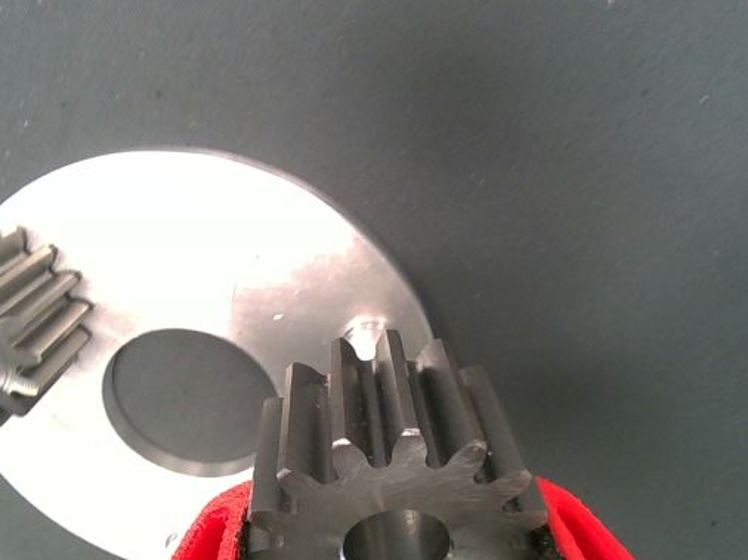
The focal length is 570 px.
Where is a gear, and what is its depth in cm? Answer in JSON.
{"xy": [376, 537], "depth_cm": 8.9}
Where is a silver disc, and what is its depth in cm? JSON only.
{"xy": [198, 241], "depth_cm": 13.6}
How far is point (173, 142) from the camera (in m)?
0.131
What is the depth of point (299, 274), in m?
0.139
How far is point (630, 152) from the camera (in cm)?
12.7
